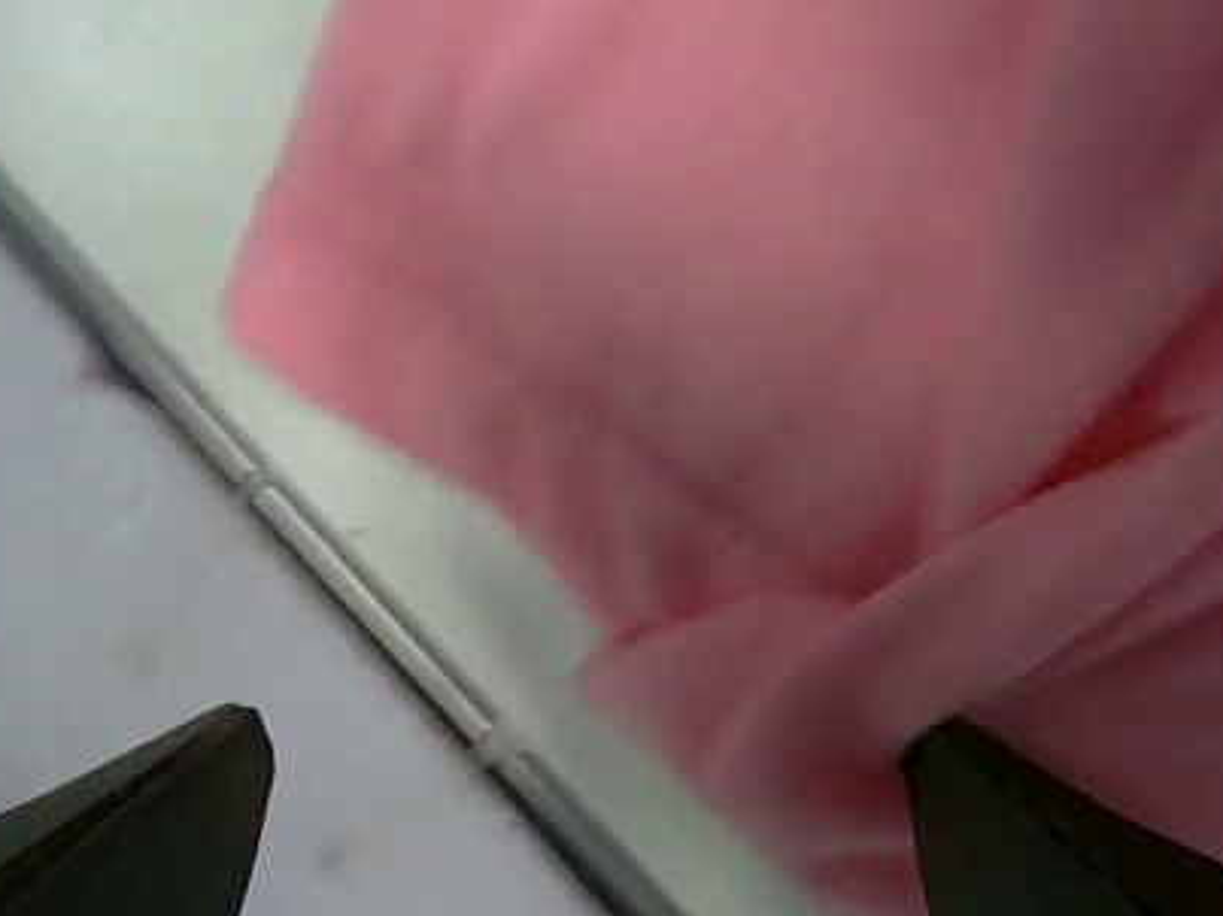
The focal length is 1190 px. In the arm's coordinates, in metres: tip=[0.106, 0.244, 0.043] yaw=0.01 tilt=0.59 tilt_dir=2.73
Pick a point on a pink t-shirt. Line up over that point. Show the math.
Pink t-shirt: pixel (1018, 292)
Where the gripper would land: (678, 632)
Error right in the picture ≈ 0.036 m
Error up in the picture ≈ 0.057 m
Picture right, in the arm's axes = (cos(yaw), sin(yaw)) = (cos(0.01), sin(0.01)) = (1.000, 0.010)
Picture up, in the arm's axes = (-sin(yaw), cos(yaw)) = (-0.010, 1.000)
Move = error right × picture right + error up × picture up = 0.036 × (1.000, 0.010) + 0.057 × (-0.010, 1.000) = (0.035, 0.057) m
Goal = tip + move = (0.106, 0.244) + (0.035, 0.057) = (0.141, 0.301) m
Length of the move = √(0.035² + 0.057²) = 0.067 m
Lined up before moving (within 0.02 m)? 0.067 ≥ 0.02, so no
